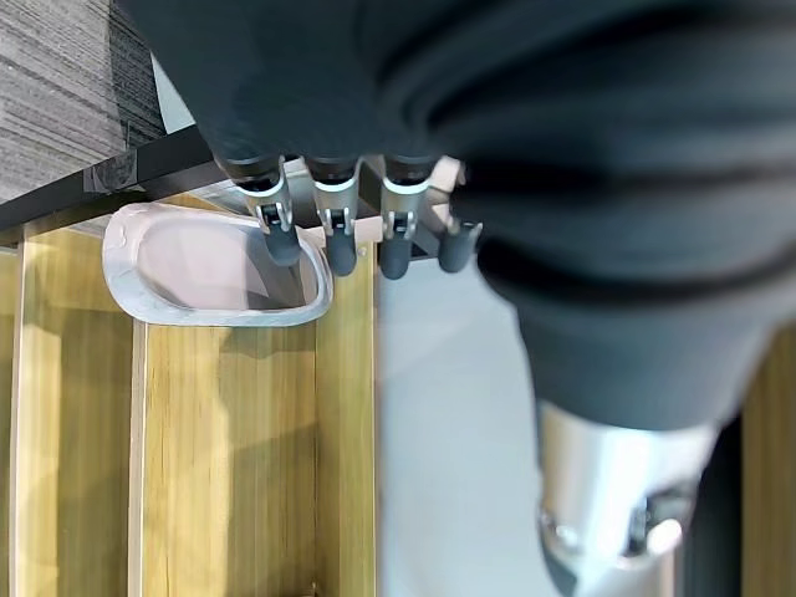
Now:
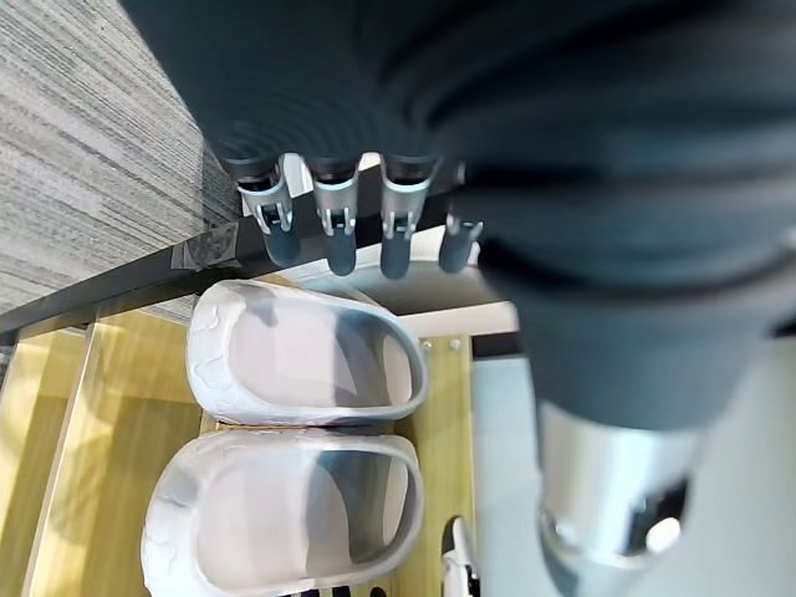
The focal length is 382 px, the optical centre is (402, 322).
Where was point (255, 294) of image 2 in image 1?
[159, 215]
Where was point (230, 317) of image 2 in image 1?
[136, 237]
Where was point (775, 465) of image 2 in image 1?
hidden
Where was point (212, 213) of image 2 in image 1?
[128, 114]
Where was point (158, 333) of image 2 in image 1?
[88, 250]
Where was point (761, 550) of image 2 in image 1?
hidden
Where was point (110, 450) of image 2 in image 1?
[62, 355]
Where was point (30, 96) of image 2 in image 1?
out of view
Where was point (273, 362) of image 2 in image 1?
[186, 274]
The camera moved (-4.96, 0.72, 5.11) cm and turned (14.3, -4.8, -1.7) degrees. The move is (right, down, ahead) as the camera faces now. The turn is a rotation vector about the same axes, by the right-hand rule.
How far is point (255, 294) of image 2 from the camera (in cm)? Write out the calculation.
Same point in image 1: (159, 215)
Lens distortion: small
Without the rotation = (159, 215) rotated by (-14.3, 4.8, 1.7) degrees = (211, 310)
Shift in x = 211 - 255 = -44 px
Pixels from centre = 211 - 402 = -191 px
Depth = (focal length · move right - pixels from centre · move ahead) / shift = (382 · (-4.96) - (-191) · 5.11) / (-44) = (-1894.72 - (-976.01)) / (-44) = -918.71 / (-44) = 20.9 cm
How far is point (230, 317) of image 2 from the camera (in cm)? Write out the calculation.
Same point in image 1: (136, 237)
Lens distortion: small
Without the rotation = (136, 237) rotated by (-14.3, 4.8, 1.7) degrees = (188, 329)
Shift in x = 188 - 230 = -42 px
Pixels from centre = 188 - 402 = -214 px
Depth = (focal length · move right - pixels from centre · move ahead) / shift = (382 · (-4.96) - (-214) · 5.11) / (-42) = (-1894.72 - (-1093.54)) / (-42) = -801.18 / (-42) = 19.1 cm
